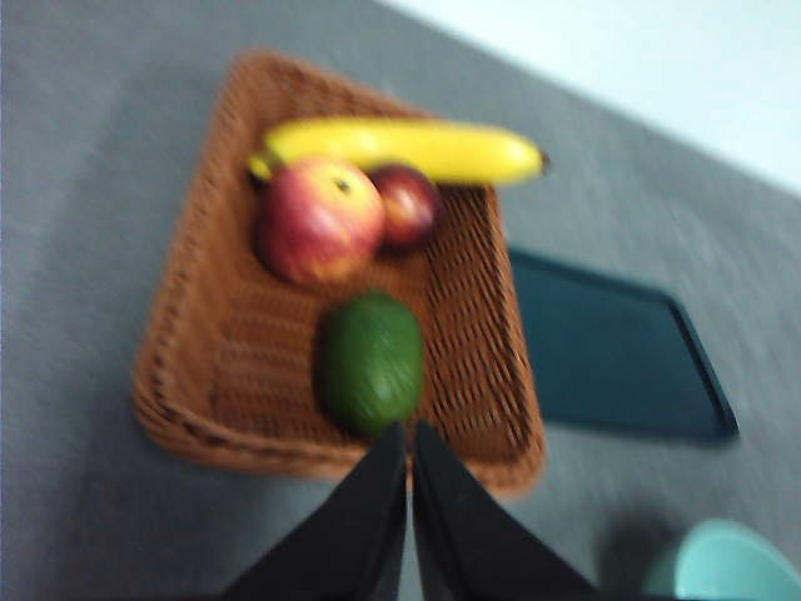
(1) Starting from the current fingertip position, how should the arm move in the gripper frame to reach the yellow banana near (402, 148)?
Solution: 0 inches to the left / 1 inch up / 11 inches forward
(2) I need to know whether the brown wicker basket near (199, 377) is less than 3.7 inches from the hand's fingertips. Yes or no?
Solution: No
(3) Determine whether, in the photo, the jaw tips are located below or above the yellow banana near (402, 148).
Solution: Below
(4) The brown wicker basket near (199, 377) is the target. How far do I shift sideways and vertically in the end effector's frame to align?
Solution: 4 inches to the left and 2 inches down
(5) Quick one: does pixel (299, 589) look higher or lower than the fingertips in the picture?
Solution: Lower
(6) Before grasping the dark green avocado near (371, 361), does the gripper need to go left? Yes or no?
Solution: Yes
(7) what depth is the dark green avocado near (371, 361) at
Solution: Approximately 11 inches
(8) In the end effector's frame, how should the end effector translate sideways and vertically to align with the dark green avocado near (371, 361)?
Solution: 1 inch to the left and 2 inches down
